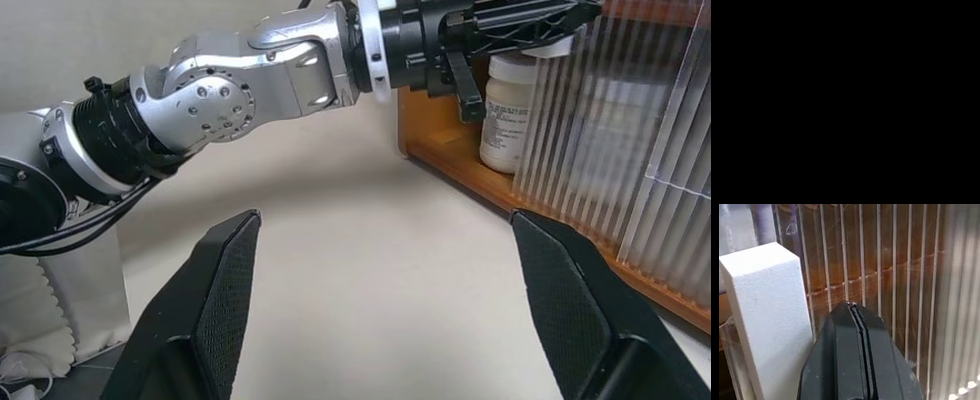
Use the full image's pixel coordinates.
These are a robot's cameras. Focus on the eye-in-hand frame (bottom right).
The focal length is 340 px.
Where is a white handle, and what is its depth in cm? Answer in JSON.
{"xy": [763, 326], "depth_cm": 8.4}
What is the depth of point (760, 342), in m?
0.08
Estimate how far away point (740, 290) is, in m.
0.08
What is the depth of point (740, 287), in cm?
8.1
